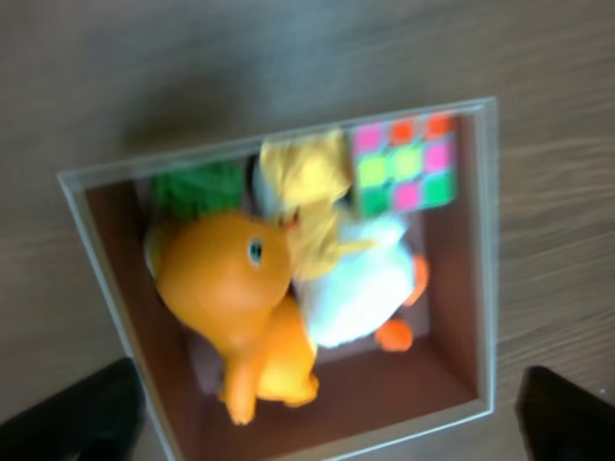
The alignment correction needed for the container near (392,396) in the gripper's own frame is 4.2 centimetres to the right and 15.4 centimetres down.
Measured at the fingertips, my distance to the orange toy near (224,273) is 11.2 centimetres.
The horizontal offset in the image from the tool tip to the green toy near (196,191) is 7.1 centimetres to the left.
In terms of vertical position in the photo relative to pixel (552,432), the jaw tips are further up.
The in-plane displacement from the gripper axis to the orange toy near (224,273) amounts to 5.0 centimetres to the left and 3.1 centimetres down.
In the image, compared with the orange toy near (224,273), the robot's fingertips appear lower.
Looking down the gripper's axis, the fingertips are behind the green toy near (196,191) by 13.5 centimetres.
